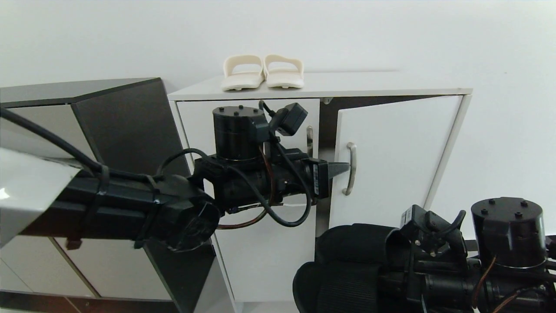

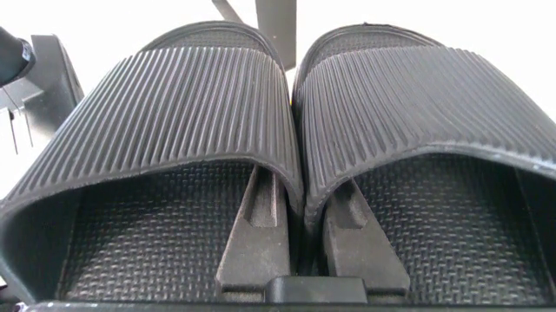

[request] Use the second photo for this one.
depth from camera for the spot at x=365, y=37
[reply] ~132 mm
